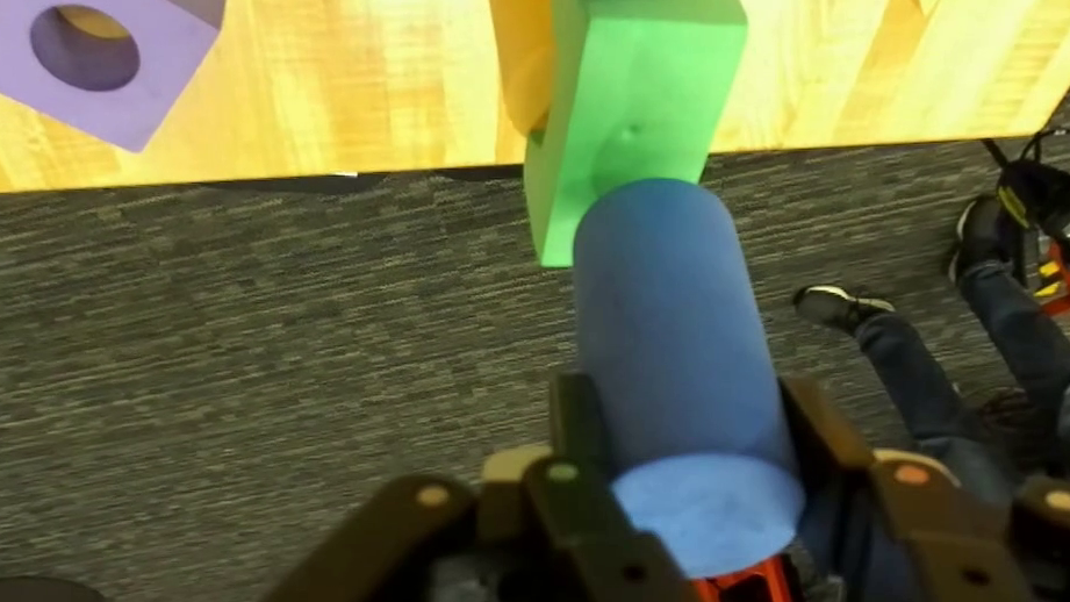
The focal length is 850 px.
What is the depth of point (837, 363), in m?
2.72
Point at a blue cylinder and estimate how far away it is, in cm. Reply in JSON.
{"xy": [673, 344], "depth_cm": 16.3}
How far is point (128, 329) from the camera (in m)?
2.22
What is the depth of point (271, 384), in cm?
248.3
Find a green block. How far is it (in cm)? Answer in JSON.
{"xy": [652, 24], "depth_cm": 17.9}
